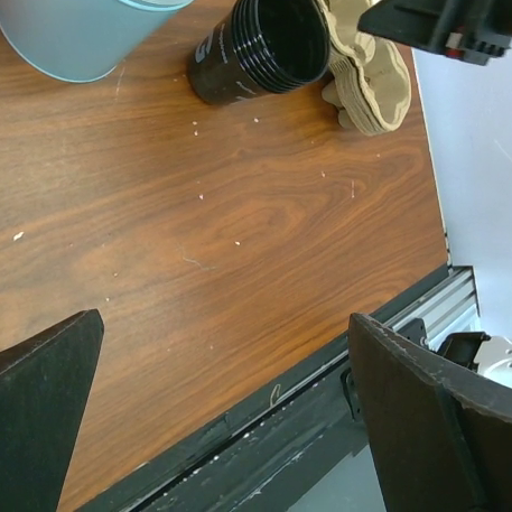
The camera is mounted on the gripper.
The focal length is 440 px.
<question>Find the depth of the blue straw holder seen at (83, 25).</question>
<answer>Approx. 0.282 metres.</answer>
<question>Figure out whether the blue straw holder seen at (83, 25) lies left or right of the hand.</question>
<answer>Left.</answer>
